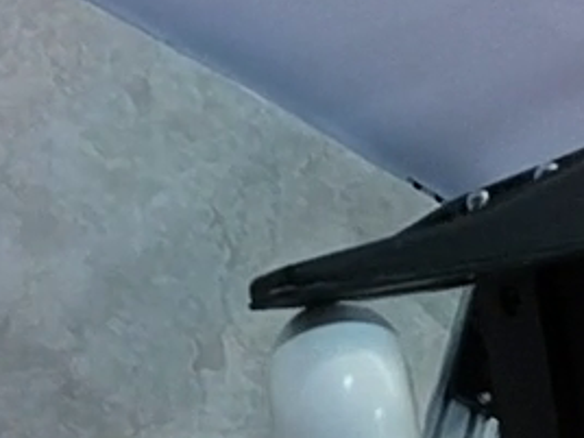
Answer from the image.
Given pixel (277, 16) and pixel (79, 112), return the one closer to the camera. Pixel (79, 112)
Not the pixel distance, the real one: how far is pixel (79, 112) from pixel (277, 16)? 0.261m
How far away does pixel (236, 11) sit from the point where this was shot? 0.855m
What's the depth of pixel (256, 31) in this frame? 0.861m
Find the depth of pixel (221, 142). 0.763m
